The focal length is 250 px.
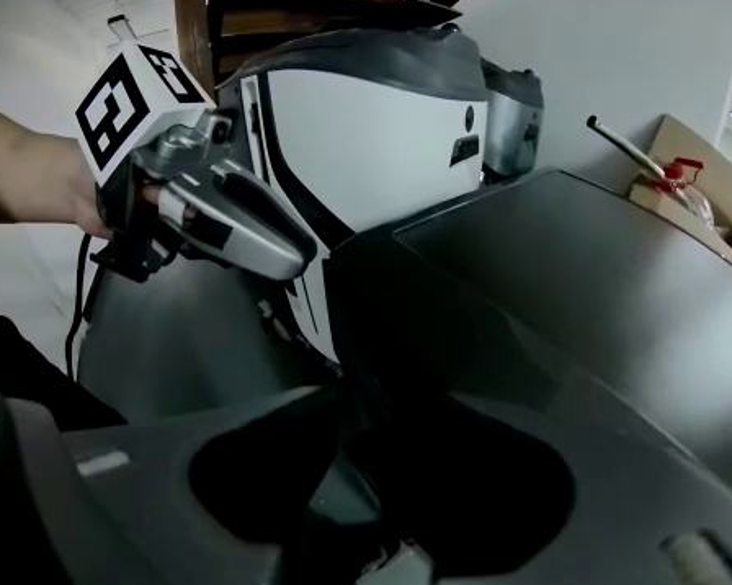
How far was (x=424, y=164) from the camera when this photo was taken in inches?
15.31

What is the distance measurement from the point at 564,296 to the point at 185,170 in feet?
0.92

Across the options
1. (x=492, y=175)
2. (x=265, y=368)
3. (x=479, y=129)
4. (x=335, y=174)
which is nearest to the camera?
(x=335, y=174)

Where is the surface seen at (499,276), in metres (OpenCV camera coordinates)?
(0.099, -0.010, 0.170)

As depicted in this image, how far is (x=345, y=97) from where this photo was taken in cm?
30.0

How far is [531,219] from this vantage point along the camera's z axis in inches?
9.18

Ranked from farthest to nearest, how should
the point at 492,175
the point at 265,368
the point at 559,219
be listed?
the point at 265,368
the point at 492,175
the point at 559,219

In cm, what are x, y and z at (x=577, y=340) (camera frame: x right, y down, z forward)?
(13.3, 3.4, 12.6)

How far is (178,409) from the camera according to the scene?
94.6cm

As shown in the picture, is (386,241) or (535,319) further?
(386,241)

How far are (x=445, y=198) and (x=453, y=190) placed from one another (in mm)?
33

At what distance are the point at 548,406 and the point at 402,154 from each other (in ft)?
1.25

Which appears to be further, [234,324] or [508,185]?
[234,324]

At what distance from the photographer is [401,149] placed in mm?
353

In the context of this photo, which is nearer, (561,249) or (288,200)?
(561,249)

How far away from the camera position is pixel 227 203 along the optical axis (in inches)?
5.72

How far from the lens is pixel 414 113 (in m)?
0.32

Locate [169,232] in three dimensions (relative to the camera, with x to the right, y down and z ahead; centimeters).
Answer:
(-14.4, -4.0, 15.2)

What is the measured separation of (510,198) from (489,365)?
24.8cm

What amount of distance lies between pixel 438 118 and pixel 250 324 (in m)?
1.27

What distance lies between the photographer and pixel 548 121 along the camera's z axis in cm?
94.5

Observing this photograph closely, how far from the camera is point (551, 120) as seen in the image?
0.93 meters

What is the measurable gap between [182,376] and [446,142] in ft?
4.68
